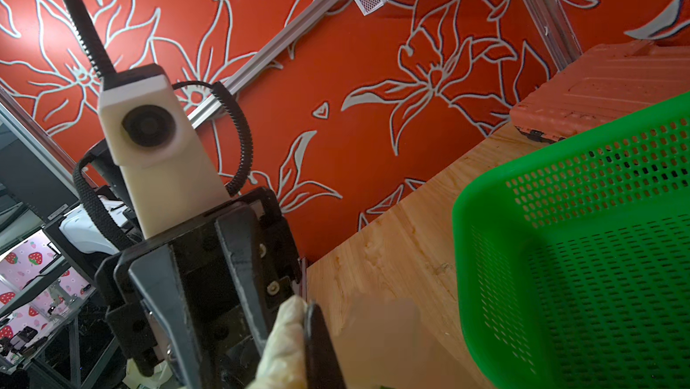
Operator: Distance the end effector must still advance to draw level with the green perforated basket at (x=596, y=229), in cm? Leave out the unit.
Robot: 21.5
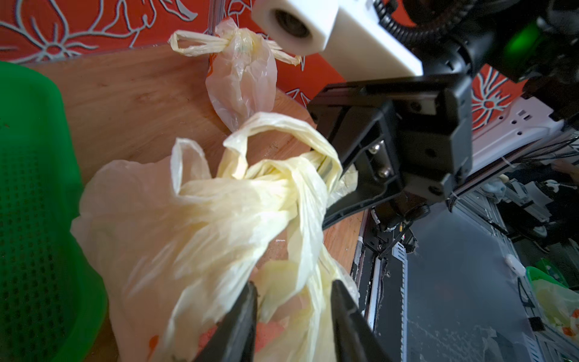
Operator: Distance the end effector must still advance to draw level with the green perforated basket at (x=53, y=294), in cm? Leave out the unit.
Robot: 8.2
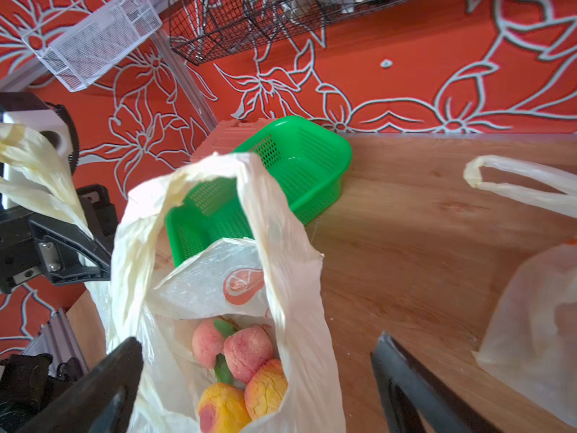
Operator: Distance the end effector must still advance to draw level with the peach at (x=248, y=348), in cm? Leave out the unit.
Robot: 13.8
